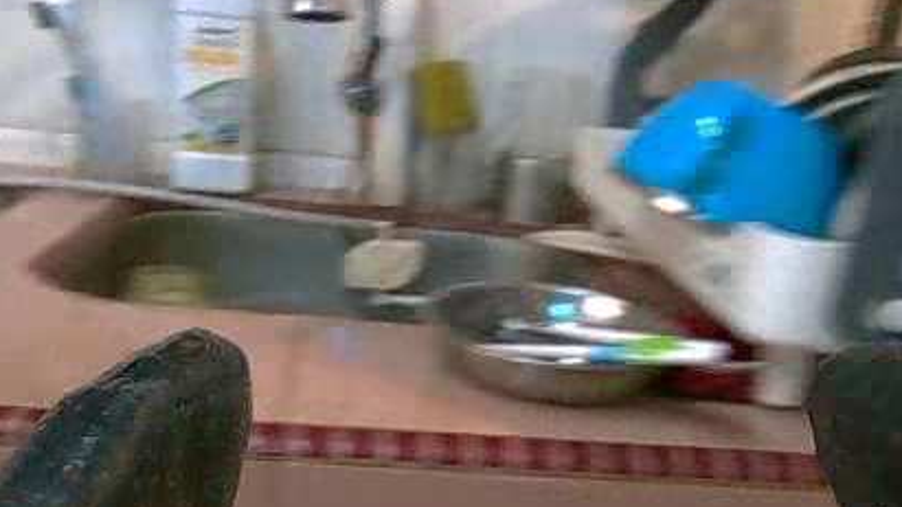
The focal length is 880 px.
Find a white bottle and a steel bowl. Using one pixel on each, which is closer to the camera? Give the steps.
White bottle: pixel (218, 3), depth ≈ 77.6 cm
Steel bowl: pixel (472, 314), depth ≈ 51.1 cm
Compare the depths: 51.1 < 77.6
Closer to the camera: steel bowl
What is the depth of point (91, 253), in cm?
65.8
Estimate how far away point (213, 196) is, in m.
0.829
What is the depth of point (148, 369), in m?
0.083
